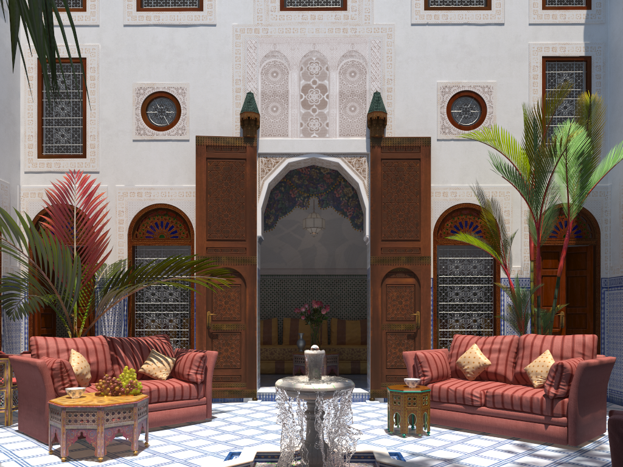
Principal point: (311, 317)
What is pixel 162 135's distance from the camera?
16.9 feet

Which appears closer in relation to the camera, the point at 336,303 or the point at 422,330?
the point at 422,330

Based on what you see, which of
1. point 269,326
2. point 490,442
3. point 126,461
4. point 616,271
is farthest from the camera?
point 269,326

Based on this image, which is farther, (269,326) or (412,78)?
(269,326)

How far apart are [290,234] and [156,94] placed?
277cm

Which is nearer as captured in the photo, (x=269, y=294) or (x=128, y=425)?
(x=128, y=425)

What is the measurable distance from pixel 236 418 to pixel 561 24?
4.79m

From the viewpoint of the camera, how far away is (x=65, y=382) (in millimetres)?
3398

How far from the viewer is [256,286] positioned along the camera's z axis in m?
5.07

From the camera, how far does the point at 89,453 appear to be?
3191 millimetres

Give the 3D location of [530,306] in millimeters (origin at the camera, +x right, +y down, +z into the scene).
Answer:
(1928, -101, 4697)

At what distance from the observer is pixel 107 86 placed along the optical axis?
5.15m

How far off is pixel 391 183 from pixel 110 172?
2.71 m

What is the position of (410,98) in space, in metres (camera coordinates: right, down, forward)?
(0.95, -2.11, 5.13)

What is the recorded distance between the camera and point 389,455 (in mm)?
2938

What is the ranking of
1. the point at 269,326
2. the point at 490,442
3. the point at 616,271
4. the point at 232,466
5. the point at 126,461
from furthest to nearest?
the point at 269,326
the point at 616,271
the point at 490,442
the point at 126,461
the point at 232,466

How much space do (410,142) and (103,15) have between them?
10.5 feet

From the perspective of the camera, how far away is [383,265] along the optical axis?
506 centimetres

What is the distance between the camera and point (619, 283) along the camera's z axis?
4.93 metres

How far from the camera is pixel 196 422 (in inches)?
164

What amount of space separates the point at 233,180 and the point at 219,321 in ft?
4.42

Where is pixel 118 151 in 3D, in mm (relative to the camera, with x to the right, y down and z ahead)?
(-1859, -1609, 5146)

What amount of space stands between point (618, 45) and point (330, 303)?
4.28 metres
